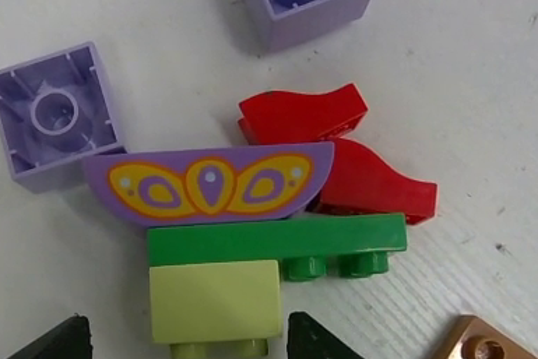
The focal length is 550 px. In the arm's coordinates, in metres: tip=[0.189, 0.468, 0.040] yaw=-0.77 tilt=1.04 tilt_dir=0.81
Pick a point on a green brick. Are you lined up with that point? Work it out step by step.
Green brick: pixel (309, 245)
Going straight down, the gripper lands at: (188, 326)
Offset right in the image ≈ 0.030 m
Offset up in the image ≈ 0.019 m
Image right, in the arm's axes = (cos(yaw), sin(yaw)) = (cos(-0.77), sin(-0.77)) = (0.718, -0.696)
Image up, in the arm's axes = (-sin(yaw), cos(yaw)) = (0.696, 0.718)
Move = offset right × image right + offset up × image up = 0.030 × (0.718, -0.696) + 0.019 × (0.696, 0.718) = (0.035, -0.007) m
Target = tip + move = (0.189, 0.468) + (0.035, -0.007) = (0.224, 0.461) m
Distance to move = √(0.035² + (-0.007)²) = 0.036 m
Lined up (within 0.02 m)? 0.036 ≥ 0.02, so no
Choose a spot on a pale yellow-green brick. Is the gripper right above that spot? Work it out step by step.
Pale yellow-green brick: pixel (203, 301)
Going straight down, the gripper lands at: (188, 326)
Offset right in the image ≈ 0.004 m
Offset up in the image ≈ 0.006 m
Image right, in the arm's axes = (cos(yaw), sin(yaw)) = (cos(-0.77), sin(-0.77)) = (0.718, -0.696)
Image up, in the arm's axes = (-sin(yaw), cos(yaw)) = (0.696, 0.718)
Move = offset right × image right + offset up × image up = 0.004 × (0.718, -0.696) + 0.006 × (0.696, 0.718) = (0.007, 0.002) m
Target = tip + move = (0.189, 0.468) + (0.007, 0.002) = (0.196, 0.470) m
Distance to move = √(0.007² + 0.002²) = 0.007 m
Lined up (within 0.02 m)? 0.007 < 0.02, so yes
